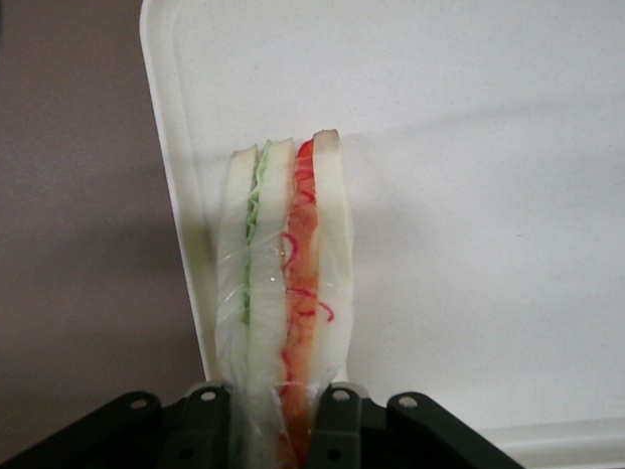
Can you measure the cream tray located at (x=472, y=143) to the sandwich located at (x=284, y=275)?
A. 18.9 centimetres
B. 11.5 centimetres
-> B
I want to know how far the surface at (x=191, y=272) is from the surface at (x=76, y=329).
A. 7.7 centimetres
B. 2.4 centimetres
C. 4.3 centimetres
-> A
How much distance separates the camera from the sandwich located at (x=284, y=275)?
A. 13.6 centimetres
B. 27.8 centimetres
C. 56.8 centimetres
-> A
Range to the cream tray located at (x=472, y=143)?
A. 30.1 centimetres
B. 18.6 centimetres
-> B
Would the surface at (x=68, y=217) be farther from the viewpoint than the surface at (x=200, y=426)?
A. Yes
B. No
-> A
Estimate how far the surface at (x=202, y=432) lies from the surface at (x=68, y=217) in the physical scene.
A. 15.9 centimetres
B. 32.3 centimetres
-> A
